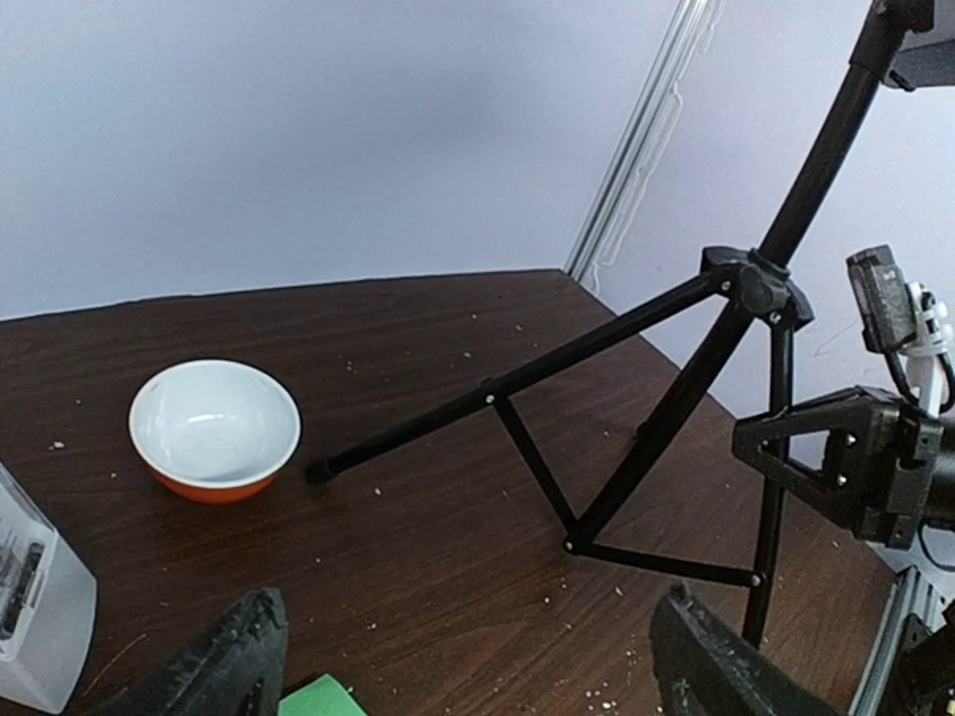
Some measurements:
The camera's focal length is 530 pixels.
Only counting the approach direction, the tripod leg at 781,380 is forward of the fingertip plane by 16.0 centimetres.
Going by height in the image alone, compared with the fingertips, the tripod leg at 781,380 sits higher.
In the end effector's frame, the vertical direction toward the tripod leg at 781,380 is down.
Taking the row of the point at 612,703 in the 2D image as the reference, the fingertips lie above it.
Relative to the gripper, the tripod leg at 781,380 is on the right.
